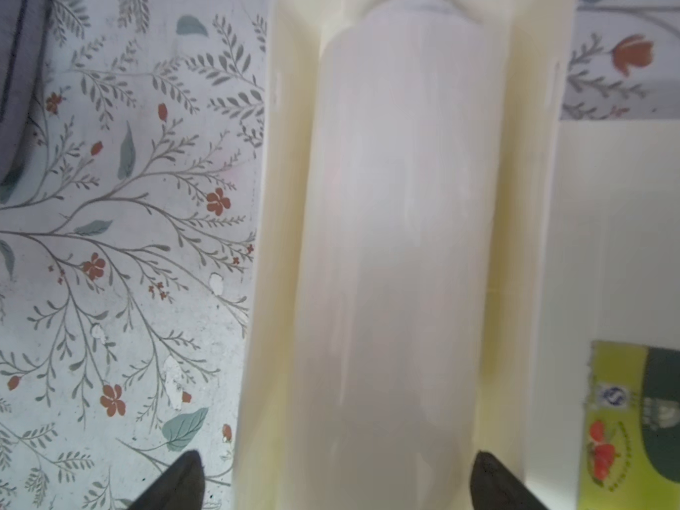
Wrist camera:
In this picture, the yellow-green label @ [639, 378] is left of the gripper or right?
Right

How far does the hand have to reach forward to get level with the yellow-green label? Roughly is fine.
2 centimeters

